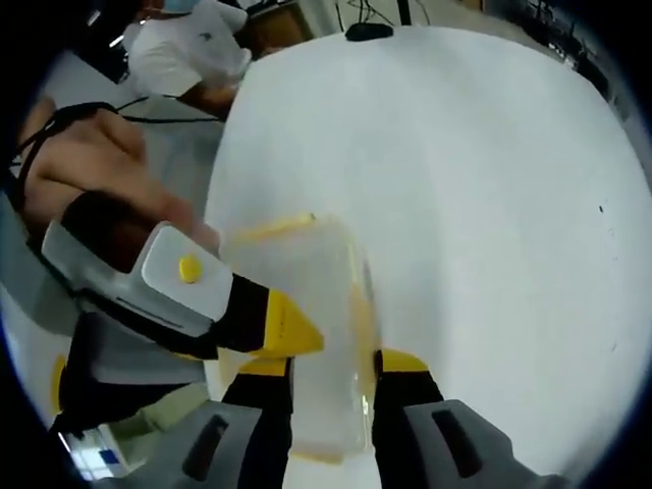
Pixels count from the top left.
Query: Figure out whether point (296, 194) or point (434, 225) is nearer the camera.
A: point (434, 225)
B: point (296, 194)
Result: A: point (434, 225)
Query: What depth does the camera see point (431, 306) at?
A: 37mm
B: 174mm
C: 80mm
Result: B: 174mm
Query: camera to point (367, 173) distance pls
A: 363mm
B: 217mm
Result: B: 217mm
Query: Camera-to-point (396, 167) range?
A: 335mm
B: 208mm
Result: B: 208mm
